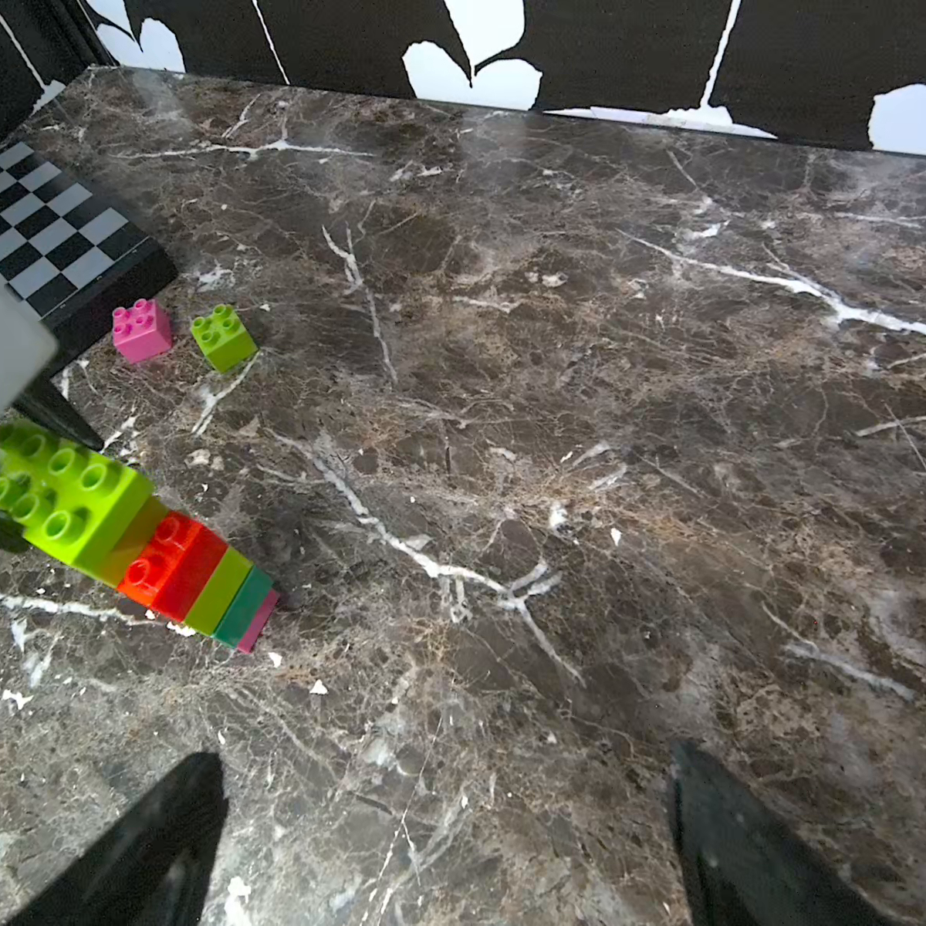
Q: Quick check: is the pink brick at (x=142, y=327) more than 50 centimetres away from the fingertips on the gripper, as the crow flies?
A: No
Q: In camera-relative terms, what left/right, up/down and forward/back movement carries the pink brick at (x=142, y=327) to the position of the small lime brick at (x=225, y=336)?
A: Right 6.5 centimetres, down 1.0 centimetres, back 1.5 centimetres
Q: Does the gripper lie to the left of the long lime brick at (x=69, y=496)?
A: No
